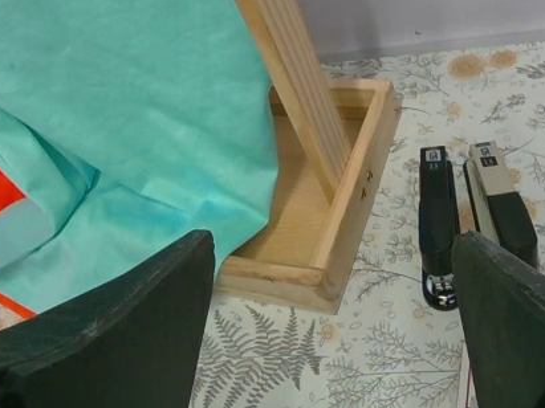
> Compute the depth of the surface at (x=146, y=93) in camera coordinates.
19.7 in
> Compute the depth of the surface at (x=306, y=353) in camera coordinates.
19.1 in
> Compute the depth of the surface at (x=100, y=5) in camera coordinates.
17.4 in
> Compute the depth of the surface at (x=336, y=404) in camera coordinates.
17.8 in
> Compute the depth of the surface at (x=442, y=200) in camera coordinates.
18.1 in
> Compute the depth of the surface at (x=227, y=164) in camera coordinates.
21.1 in
